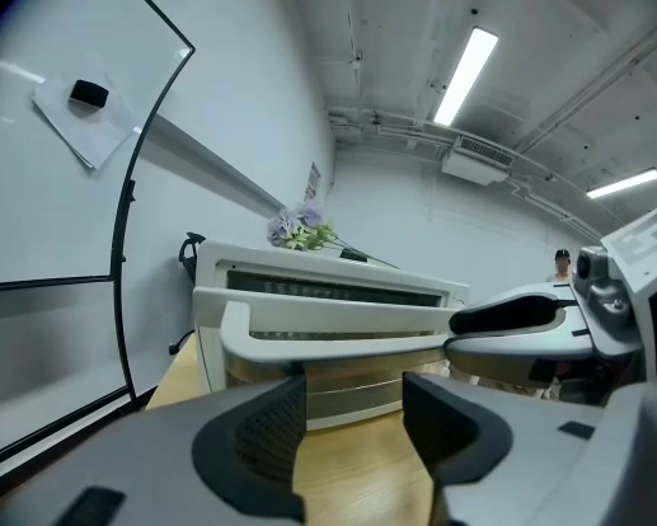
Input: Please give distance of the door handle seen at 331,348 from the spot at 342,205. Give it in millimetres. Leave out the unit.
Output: 3213
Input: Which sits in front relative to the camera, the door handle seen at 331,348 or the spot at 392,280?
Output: door handle seen at 331,348
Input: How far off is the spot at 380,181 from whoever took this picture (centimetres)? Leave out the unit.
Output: 304.0
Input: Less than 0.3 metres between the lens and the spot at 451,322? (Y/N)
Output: Y
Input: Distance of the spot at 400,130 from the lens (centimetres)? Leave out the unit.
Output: 241.5
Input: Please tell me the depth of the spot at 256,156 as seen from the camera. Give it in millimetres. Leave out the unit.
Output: 1308
